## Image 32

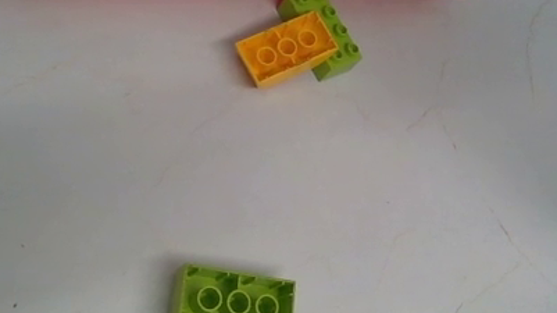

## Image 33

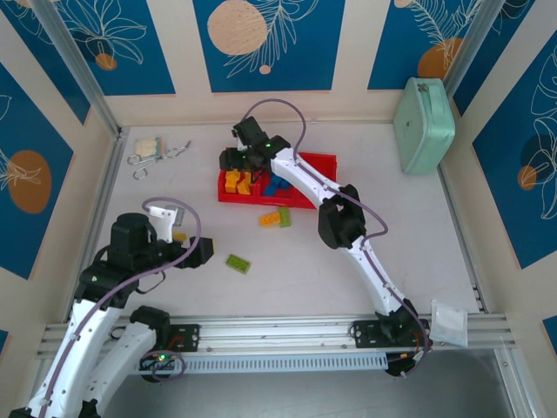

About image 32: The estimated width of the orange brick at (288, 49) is 3.5 cm.
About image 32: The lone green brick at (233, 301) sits 29.4 cm from the camera.
